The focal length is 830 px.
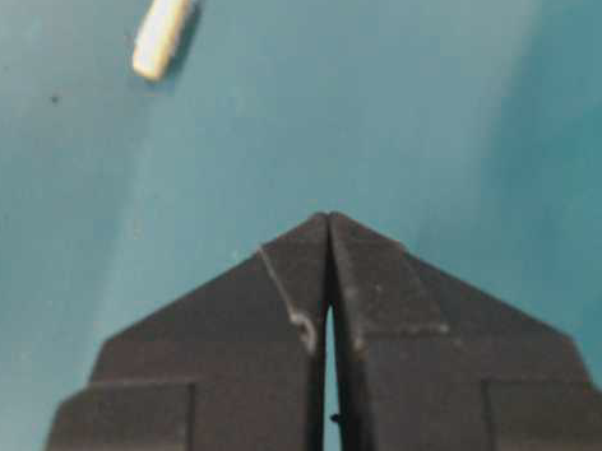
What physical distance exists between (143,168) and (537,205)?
103mm

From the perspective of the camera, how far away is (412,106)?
0.218 meters

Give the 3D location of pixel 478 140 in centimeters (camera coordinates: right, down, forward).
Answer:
(4.7, -2.2, 21.7)

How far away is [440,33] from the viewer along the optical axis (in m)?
0.220

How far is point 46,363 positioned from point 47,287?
0.75 inches

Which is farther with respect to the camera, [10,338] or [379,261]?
[10,338]

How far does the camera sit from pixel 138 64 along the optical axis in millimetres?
214

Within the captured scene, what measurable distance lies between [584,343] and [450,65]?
3.14 inches

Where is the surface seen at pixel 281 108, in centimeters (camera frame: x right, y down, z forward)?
(-0.5, -3.1, 21.7)

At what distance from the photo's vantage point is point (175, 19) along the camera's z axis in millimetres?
215

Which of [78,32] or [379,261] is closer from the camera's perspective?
[379,261]

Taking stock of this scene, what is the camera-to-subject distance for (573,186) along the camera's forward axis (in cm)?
21.5

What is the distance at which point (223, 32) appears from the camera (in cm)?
21.9

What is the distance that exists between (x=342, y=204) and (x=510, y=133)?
0.048 m

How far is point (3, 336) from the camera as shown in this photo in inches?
8.26

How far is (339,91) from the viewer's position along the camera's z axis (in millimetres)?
218

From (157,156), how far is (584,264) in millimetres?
114

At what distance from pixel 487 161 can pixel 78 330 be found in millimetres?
114

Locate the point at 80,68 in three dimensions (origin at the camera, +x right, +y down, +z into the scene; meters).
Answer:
(-0.058, -0.041, 0.217)

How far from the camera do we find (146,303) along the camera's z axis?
0.211 meters

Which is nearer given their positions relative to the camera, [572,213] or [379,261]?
[379,261]
